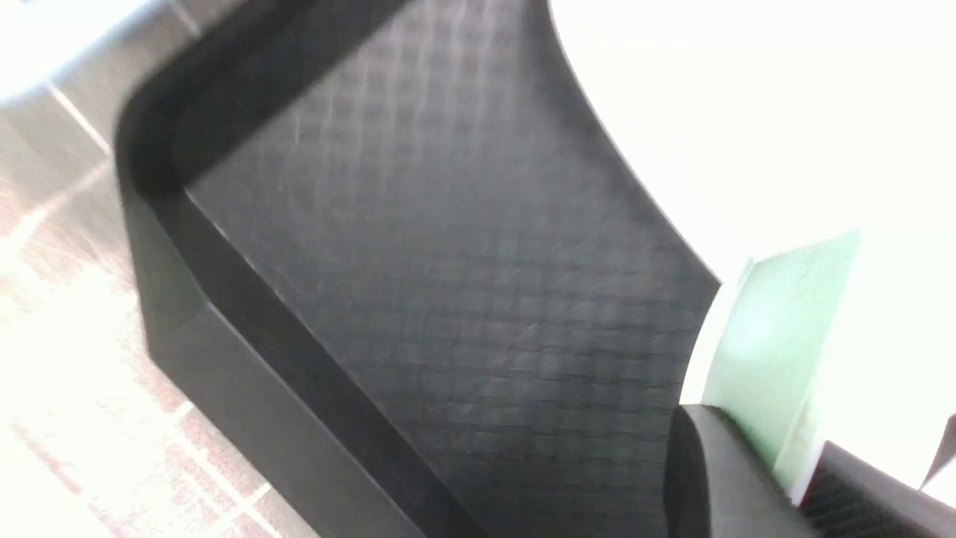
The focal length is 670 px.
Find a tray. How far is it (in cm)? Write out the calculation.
Position in the image: (426, 286)
Endpoints: (137, 269), (705, 269)
Size in the image = 705 - 137 = 568 px
True size ~ 19.9 cm
Depth = focal length * true size / size in the image = 670 * 19.9 / 568 = 23.5 cm
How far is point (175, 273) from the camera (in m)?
0.210
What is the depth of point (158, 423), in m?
0.232
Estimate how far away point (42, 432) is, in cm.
22.7
